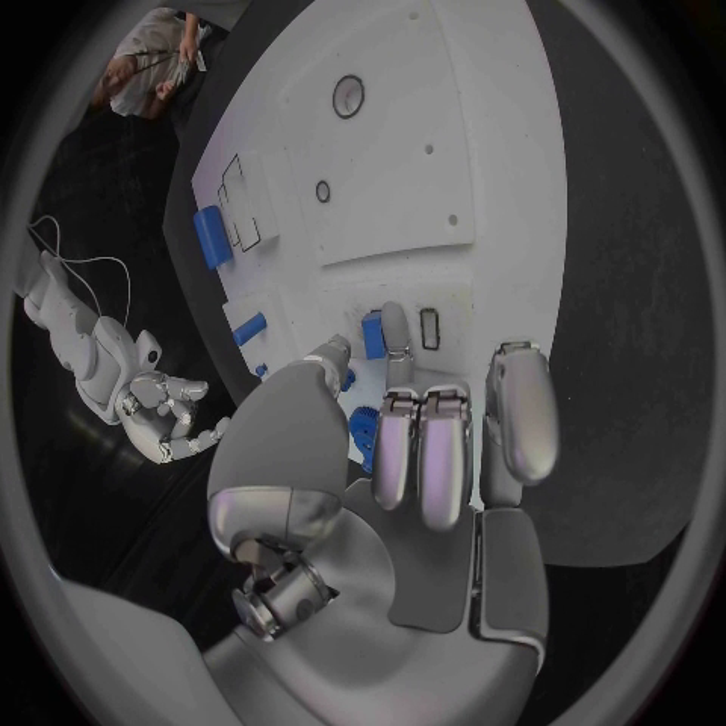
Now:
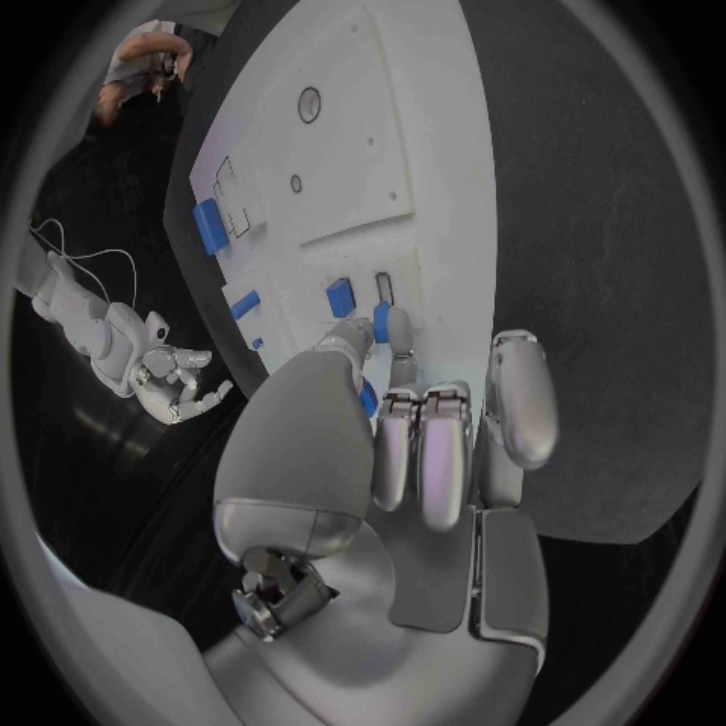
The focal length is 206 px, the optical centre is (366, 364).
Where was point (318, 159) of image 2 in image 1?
[355, 163]
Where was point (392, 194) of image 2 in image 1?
[452, 217]
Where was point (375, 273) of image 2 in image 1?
[420, 308]
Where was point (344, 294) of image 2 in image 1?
[377, 328]
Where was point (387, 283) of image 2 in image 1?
[434, 321]
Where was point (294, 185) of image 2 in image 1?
[320, 193]
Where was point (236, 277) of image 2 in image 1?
[240, 296]
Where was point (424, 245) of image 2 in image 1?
[481, 281]
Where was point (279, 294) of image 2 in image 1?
[290, 320]
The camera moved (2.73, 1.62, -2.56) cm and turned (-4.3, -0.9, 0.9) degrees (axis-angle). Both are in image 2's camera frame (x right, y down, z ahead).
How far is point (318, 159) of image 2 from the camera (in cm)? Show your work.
Match in image 1: (355, 163)
Lens distortion: too large to triangulate
Depth ~ 11.4 cm
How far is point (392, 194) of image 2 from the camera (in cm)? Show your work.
Match in image 1: (452, 217)
Lens distortion: too large to triangulate
Depth ~ 10.8 cm
